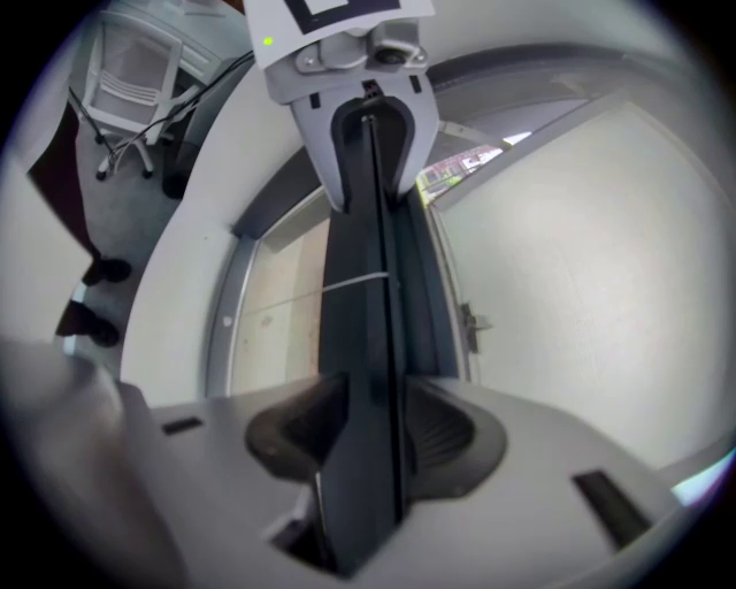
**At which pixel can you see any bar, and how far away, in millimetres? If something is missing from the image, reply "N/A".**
x=365, y=289, 143 millimeters

